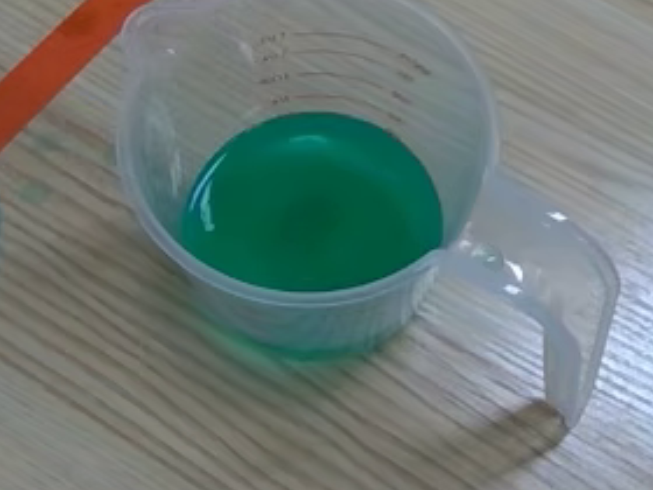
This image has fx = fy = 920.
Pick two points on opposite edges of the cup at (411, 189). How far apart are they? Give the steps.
Actual size ~ 12.0 cm
Edges: (120, 114), (586, 234)
Size in pixels = sqrt((586 - 120)**2 + (234 - 114)**2) = 481 px
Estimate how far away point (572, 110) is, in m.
0.34
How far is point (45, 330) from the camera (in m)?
0.28
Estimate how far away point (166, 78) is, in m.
0.24
